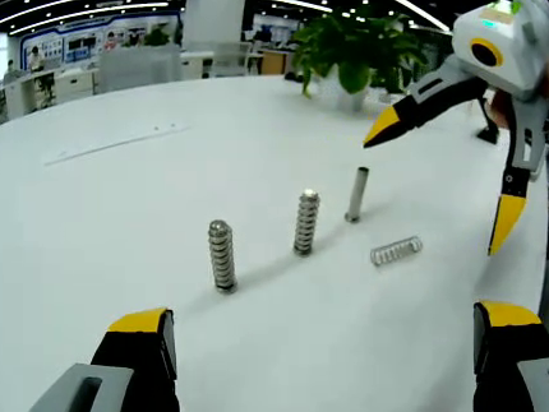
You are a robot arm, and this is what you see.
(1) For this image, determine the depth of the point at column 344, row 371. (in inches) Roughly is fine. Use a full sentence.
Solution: The point at column 344, row 371 is at a depth of 6 inches.
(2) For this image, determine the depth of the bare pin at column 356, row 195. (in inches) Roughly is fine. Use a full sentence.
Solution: The bare pin at column 356, row 195 is at a depth of 10 inches.
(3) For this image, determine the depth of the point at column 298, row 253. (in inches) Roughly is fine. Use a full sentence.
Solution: The point at column 298, row 253 is at a depth of 9 inches.
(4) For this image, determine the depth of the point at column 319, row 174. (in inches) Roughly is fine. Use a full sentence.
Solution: The point at column 319, row 174 is at a depth of 14 inches.
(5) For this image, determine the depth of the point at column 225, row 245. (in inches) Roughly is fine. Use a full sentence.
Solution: The point at column 225, row 245 is at a depth of 7 inches.
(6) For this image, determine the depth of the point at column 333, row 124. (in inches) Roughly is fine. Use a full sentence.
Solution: The point at column 333, row 124 is at a depth of 22 inches.
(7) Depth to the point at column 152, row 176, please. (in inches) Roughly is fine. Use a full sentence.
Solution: From the lens, the point at column 152, row 176 is about 13 inches away.
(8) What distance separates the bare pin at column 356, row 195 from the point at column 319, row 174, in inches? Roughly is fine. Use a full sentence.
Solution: The distance separating the bare pin at column 356, row 195 and the point at column 319, row 174 is roughly 4 inches.
